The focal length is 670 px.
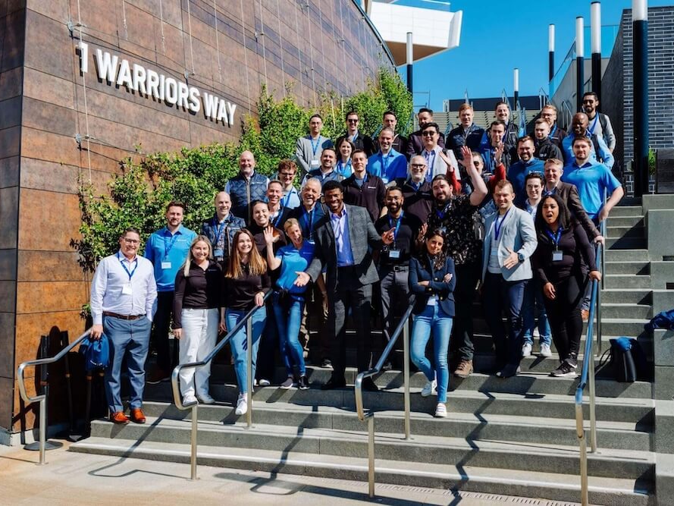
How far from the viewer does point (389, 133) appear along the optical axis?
8045 mm

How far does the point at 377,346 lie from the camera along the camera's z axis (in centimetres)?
714

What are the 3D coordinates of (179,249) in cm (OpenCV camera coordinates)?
(-172, -3, 739)

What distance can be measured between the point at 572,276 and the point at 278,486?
3088mm

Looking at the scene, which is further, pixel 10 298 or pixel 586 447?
pixel 10 298

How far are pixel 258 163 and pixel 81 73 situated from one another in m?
3.52

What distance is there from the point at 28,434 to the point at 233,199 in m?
3.42

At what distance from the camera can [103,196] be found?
27.4 ft

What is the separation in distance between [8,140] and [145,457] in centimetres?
387

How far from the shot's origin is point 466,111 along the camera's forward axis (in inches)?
347

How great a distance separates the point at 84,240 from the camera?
26.4 ft

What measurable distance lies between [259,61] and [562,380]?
30.1ft

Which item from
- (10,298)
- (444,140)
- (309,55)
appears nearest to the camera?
(10,298)

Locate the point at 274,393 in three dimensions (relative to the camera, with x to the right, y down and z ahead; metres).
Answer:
(-0.62, 1.41, 6.77)

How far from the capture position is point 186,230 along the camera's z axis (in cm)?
755

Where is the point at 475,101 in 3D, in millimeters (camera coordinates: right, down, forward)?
(7981, -8720, 38585)

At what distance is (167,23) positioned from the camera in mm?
10077

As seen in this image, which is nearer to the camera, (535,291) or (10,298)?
(535,291)

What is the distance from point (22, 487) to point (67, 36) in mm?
5178

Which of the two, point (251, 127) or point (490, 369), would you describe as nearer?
point (490, 369)

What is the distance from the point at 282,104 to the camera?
12794 millimetres

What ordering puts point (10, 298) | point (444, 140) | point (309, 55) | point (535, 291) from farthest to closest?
point (309, 55) → point (444, 140) → point (10, 298) → point (535, 291)

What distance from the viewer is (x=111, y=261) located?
22.9ft
